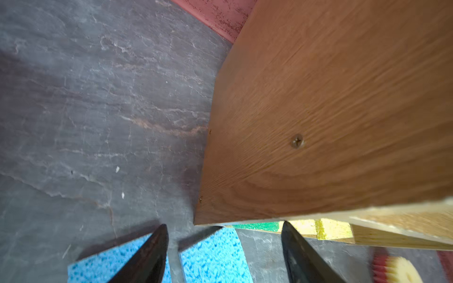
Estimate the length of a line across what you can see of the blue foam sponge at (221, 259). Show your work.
True size ≈ 7.5 cm
Endpoints: (183, 272), (244, 253)
Size in the image = √((244 − 183)² + (272 − 253)²) = 64 px
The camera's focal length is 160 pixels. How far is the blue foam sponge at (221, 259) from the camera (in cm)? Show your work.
Depth = focal length × true size / size in the image = 160 × 7.5 / 64 = 18.8 cm
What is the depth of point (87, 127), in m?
0.19
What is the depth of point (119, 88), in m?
0.23
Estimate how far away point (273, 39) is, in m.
0.16
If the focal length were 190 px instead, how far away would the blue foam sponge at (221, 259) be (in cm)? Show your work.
Depth = focal length × true size / size in the image = 190 × 7.5 / 64 = 22.3 cm
